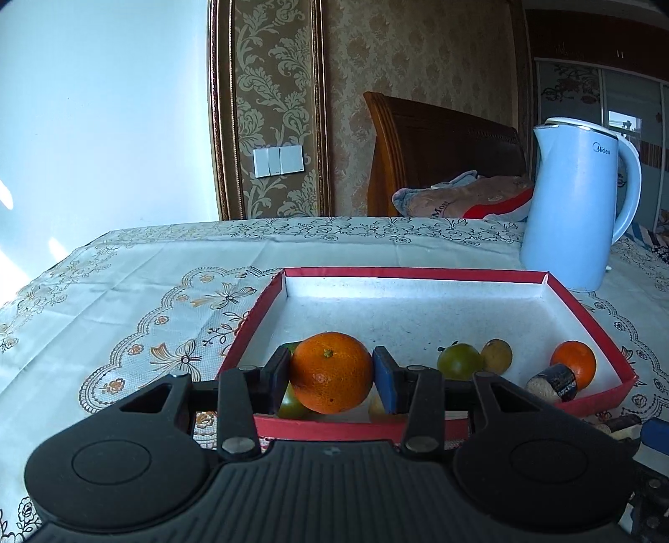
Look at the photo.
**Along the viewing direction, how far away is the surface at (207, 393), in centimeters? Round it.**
The camera is 9cm from the surface at (207, 393).

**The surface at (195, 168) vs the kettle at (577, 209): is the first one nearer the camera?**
Nope

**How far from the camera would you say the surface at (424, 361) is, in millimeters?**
Approximately 247mm.

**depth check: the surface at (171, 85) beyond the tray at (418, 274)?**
Yep

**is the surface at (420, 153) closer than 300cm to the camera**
Yep

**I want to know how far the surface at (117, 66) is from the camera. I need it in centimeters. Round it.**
I'd estimate 57cm.

